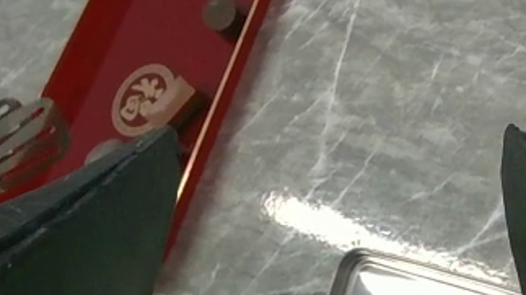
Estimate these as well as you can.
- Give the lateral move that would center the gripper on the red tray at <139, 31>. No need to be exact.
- 7 inches to the left
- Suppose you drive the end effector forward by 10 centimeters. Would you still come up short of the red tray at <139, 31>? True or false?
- true
